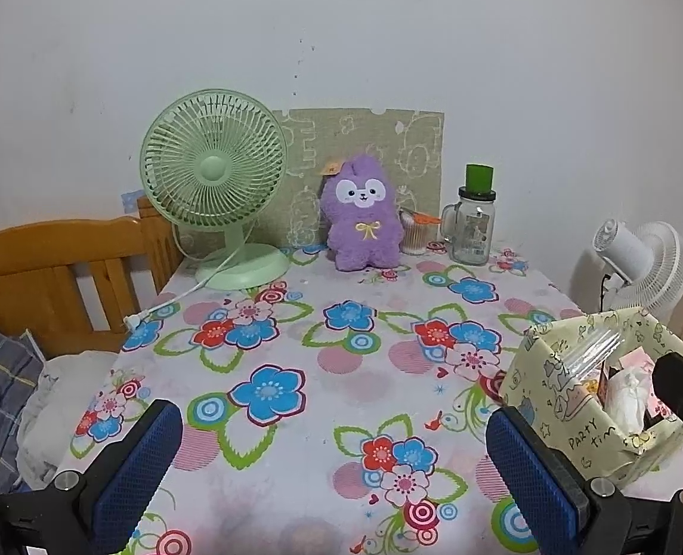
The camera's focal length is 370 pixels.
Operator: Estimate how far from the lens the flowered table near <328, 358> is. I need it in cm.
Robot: about 42.9 cm
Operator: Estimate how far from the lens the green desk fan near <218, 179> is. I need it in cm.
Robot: about 47.4 cm
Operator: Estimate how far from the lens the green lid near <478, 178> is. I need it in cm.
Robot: about 61.5 cm
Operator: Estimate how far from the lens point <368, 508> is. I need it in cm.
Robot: about 25.0 cm
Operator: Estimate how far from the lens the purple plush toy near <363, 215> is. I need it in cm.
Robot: about 63.7 cm
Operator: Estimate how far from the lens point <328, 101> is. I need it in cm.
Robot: about 65.7 cm
